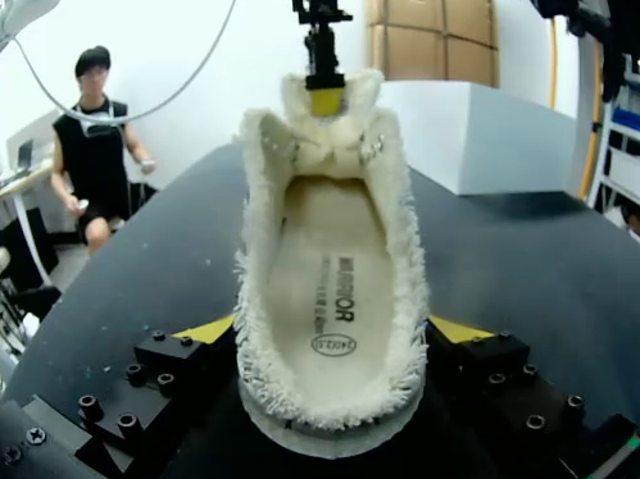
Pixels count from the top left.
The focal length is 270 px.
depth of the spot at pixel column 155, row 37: 104 centimetres.
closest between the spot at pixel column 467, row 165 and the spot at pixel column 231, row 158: The spot at pixel column 467, row 165.
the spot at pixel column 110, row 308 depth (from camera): 14 centimetres.
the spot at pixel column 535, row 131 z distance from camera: 28 centimetres.
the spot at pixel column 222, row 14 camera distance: 103 centimetres.
